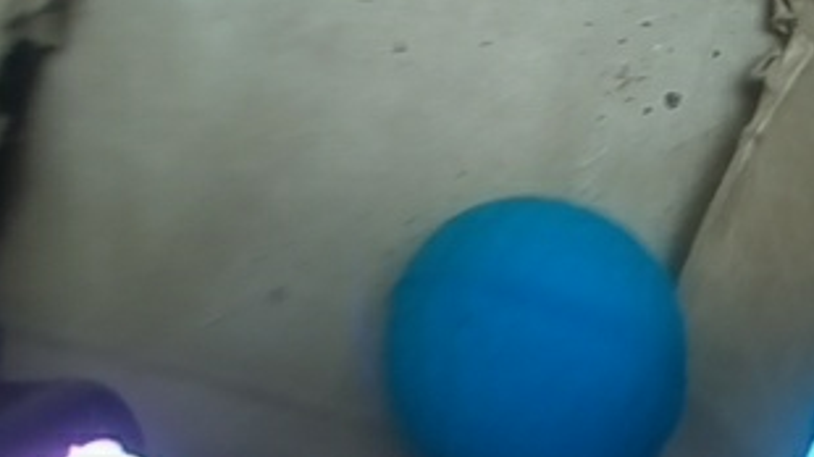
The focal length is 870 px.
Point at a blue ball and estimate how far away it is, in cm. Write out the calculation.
Pixel: (536, 326)
Edge pixels: (384, 354), (684, 354)
Apparent size = 684 − 384 = 300 px
Physical size ≈ 3.8 cm
Depth = focal length × physical size / apparent size = 870 × 3.8 / 300 = 11.0 cm
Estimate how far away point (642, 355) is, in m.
0.10
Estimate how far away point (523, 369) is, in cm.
10.2
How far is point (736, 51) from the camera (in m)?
0.14
